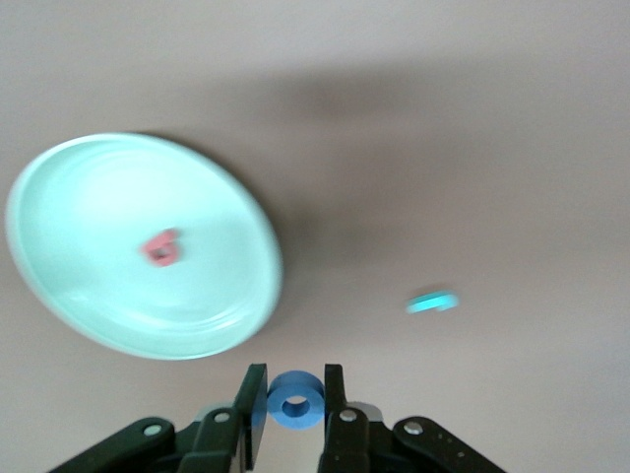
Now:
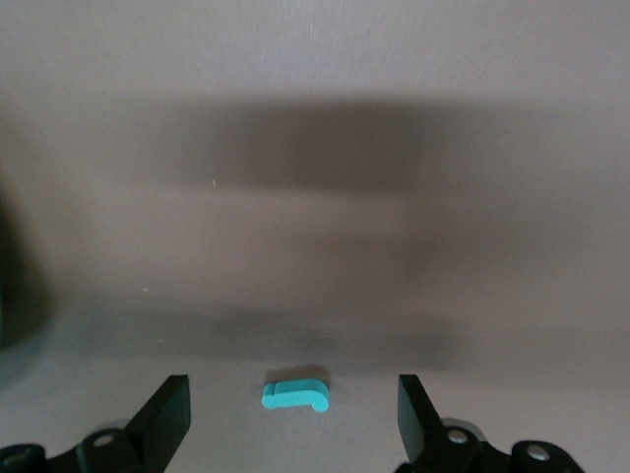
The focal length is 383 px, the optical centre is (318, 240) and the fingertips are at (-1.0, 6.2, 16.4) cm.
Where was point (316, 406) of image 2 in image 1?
[445, 305]
